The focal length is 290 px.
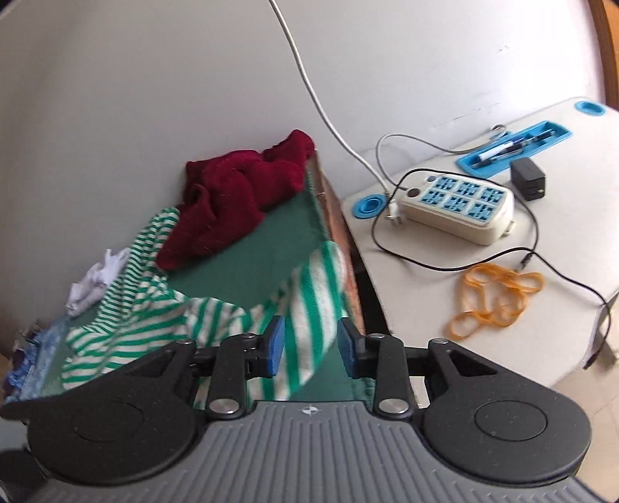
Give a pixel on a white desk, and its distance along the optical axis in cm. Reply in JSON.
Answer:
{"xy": [425, 278], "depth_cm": 33.5}

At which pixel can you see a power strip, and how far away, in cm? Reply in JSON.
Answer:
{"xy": [457, 209], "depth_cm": 33.4}

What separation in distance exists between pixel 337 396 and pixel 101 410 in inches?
5.64

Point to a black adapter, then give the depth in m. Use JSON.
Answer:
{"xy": [527, 178], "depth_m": 0.300}

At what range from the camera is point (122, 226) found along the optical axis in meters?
0.568

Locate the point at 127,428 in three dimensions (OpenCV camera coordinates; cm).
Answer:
(-3.8, 3.6, 4.1)

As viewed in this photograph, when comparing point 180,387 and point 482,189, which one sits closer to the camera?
point 180,387

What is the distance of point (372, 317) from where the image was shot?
346mm

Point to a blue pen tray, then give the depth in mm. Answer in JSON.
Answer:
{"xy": [513, 149], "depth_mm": 398}

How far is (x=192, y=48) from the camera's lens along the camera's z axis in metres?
0.365

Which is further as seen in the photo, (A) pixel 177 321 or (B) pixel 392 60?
(B) pixel 392 60

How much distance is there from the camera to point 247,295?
10.87 inches

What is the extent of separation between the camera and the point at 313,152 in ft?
1.604

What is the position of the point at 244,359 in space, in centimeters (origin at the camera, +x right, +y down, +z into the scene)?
(-2.0, 3.1, 7.8)

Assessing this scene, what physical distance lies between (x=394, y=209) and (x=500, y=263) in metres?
0.182

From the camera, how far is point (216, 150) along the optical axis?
49.4 centimetres

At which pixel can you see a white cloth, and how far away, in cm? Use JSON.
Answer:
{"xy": [97, 278], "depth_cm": 49.3}

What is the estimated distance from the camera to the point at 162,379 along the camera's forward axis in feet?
0.200

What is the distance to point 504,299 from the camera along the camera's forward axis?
0.256 metres

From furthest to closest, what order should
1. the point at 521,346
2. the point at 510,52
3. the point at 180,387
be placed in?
the point at 510,52, the point at 521,346, the point at 180,387

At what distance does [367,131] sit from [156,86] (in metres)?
0.403

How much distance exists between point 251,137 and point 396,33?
12.94 inches
